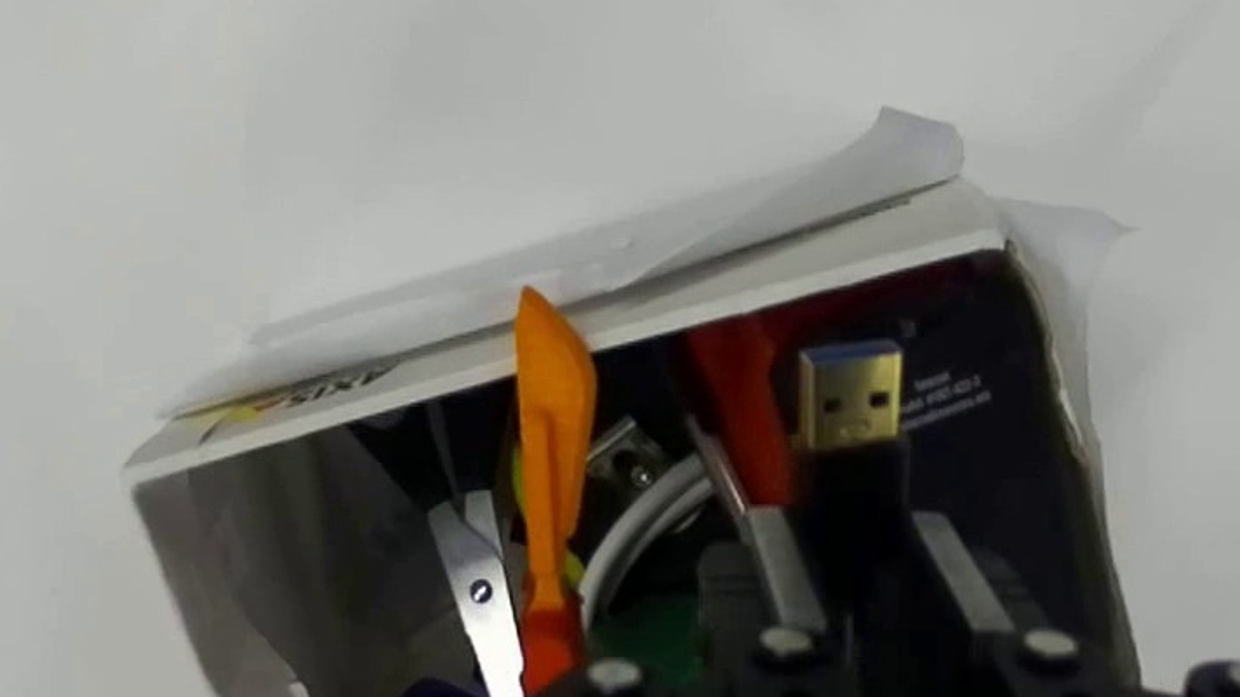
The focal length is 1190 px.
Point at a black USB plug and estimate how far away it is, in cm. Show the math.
Pixel: (849, 407)
Opposite edges: (852, 343), (852, 600)
Size in pixels = 600 - 343 = 257 px
Real size ≈ 3.5 cm
Distance from the camera = focal length * real size / size in pixels = 1190 * 3.5 / 257 = 16.2 cm
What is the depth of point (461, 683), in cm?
32.1
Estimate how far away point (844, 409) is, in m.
0.158
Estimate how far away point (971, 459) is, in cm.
21.4
